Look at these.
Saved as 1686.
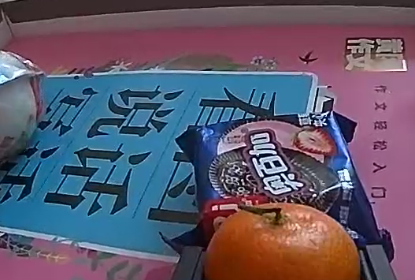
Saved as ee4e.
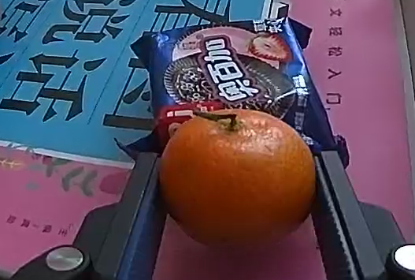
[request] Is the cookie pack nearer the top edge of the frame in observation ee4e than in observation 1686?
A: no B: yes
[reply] B
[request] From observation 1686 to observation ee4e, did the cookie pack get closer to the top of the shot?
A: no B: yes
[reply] B
